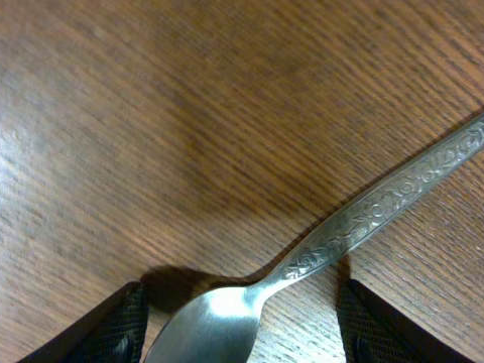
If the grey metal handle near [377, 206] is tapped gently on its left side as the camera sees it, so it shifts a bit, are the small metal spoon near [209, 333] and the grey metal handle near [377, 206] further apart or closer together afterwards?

further apart

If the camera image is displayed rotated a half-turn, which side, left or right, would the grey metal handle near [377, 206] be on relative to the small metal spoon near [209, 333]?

left

